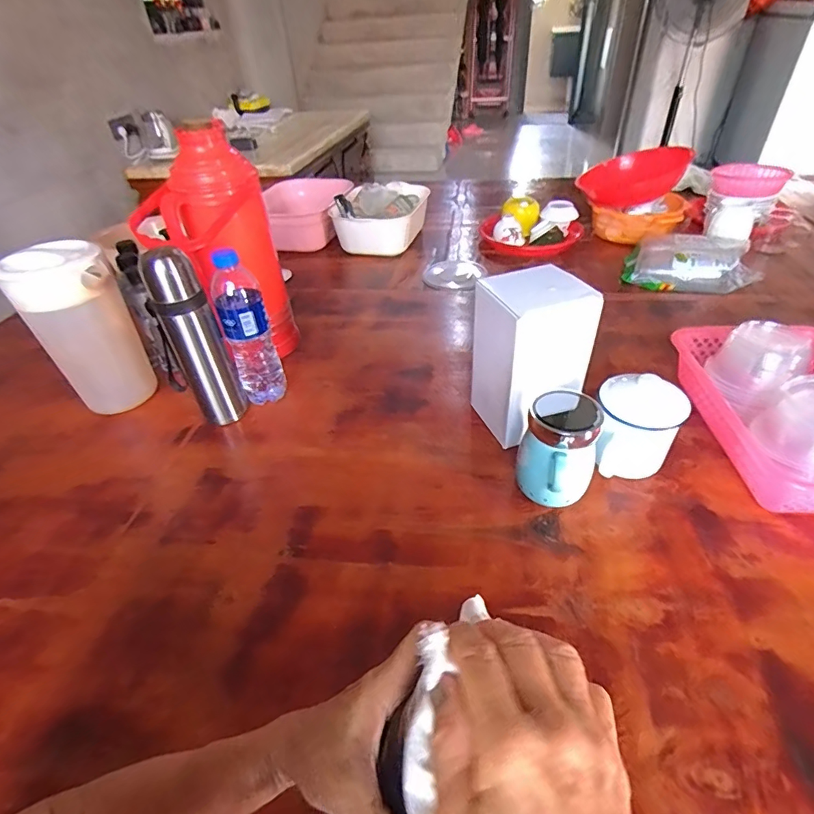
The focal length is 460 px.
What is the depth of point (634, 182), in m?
1.098
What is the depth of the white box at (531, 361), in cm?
59.8
